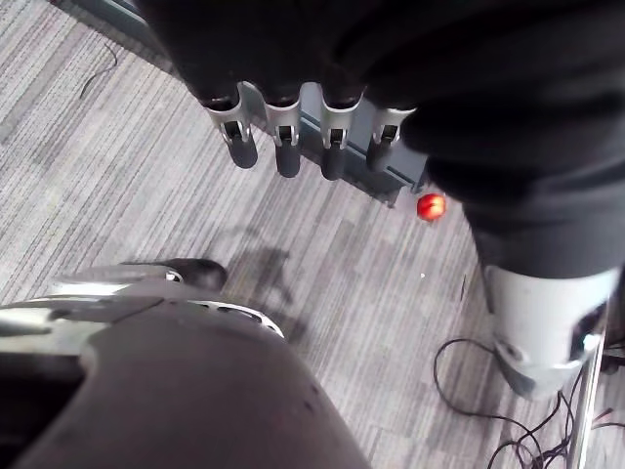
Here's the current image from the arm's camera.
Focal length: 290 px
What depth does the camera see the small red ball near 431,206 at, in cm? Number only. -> 71.4
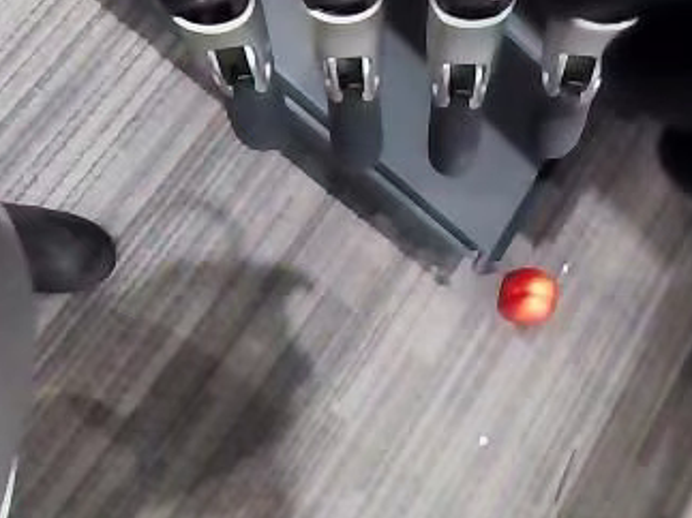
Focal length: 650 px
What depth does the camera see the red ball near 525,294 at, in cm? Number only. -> 71.0
